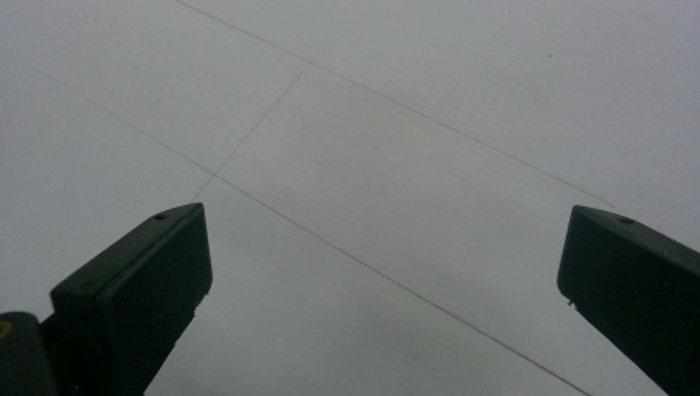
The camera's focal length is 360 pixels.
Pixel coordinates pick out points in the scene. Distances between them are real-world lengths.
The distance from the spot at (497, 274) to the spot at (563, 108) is 11.3 cm.
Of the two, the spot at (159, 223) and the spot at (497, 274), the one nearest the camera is the spot at (159, 223).
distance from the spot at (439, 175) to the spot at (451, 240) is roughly 3.6 cm
